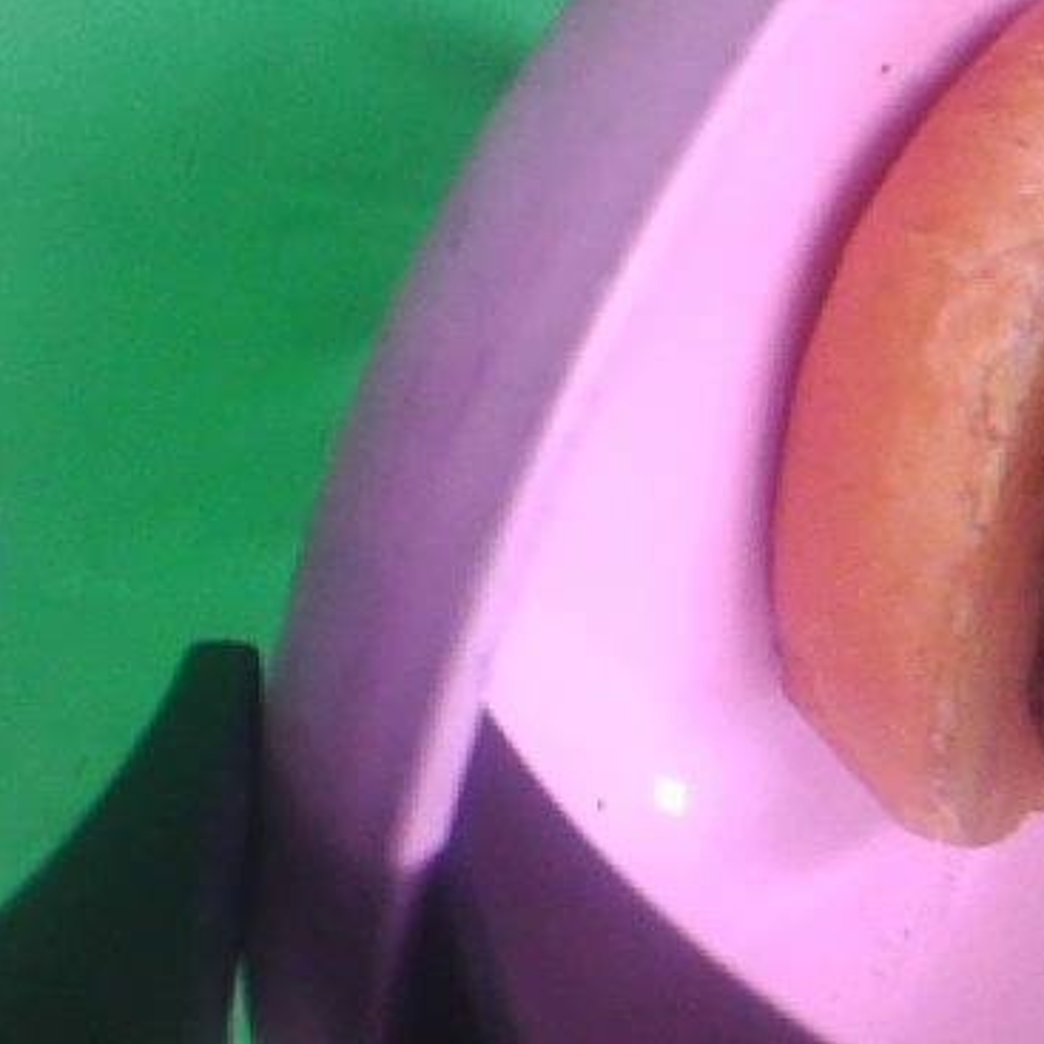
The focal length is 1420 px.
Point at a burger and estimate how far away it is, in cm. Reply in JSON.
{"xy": [951, 459], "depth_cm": 13.9}
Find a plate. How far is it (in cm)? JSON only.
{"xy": [655, 601], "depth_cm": 14.5}
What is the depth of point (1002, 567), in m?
0.14
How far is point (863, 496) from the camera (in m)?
0.15
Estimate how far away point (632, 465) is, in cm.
13.8
